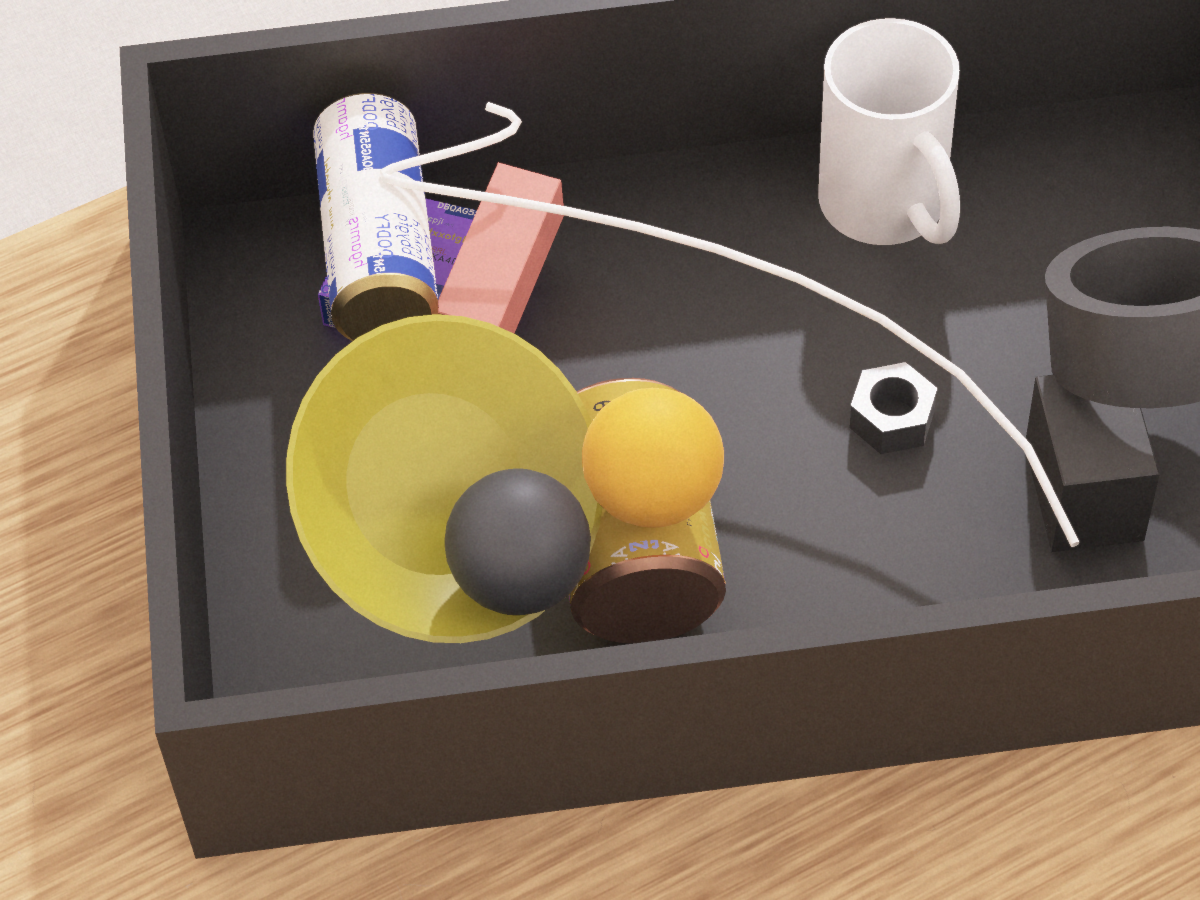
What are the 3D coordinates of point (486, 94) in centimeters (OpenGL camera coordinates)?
(-5.9, 18.6, -152.5)

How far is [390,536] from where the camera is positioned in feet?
4.431

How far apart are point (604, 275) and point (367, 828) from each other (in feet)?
1.124

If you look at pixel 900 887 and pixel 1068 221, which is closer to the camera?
pixel 900 887

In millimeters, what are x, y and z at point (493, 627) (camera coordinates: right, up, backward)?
(-49, -82, -1340)

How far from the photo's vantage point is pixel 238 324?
152.4cm

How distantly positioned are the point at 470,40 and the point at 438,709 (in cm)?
39.0

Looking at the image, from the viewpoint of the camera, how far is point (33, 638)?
4.669 feet

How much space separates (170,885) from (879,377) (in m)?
0.431

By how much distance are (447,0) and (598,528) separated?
1.448 meters

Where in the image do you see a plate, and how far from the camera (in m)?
(418, 458), 1.361 m

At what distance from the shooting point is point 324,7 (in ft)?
8.958

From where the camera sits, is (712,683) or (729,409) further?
(729,409)

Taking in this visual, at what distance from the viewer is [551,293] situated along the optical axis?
152.9 cm

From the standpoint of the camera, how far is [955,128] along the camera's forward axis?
1.584 meters

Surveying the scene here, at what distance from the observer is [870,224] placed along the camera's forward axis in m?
1.528

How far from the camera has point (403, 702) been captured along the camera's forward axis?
1.260m

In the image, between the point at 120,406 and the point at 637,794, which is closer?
the point at 637,794
